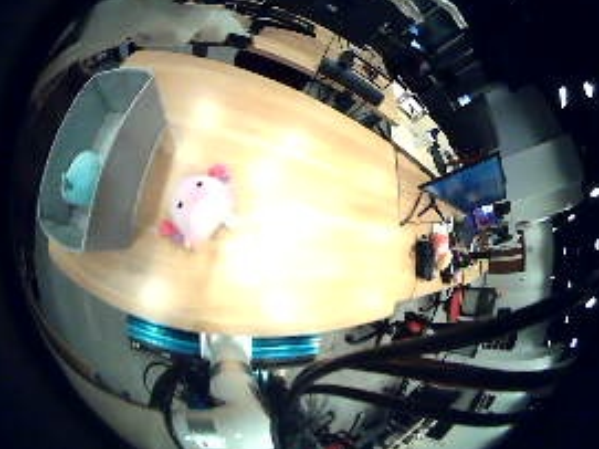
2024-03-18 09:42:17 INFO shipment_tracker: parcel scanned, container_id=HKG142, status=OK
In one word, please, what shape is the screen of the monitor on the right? Rectangular
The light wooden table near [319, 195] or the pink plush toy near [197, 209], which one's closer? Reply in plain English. For the pink plush toy near [197, 209] versus the light wooden table near [319, 195], closer to the camera is the pink plush toy.
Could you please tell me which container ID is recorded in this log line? The container ID recorded in the log line is HKG142.
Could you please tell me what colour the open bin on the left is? The open bin on the left is grey.
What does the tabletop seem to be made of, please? The tabletop seems to be made of light wood.
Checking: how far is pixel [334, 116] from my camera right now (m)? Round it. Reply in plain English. The estimated depth of pixel [334, 116] from the camera is 0.52m.
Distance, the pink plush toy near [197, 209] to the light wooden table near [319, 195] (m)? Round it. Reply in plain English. The Euclidean distance from the pink plush toy near [197, 209] to the light wooden table near [319, 195] measures 0.31m.
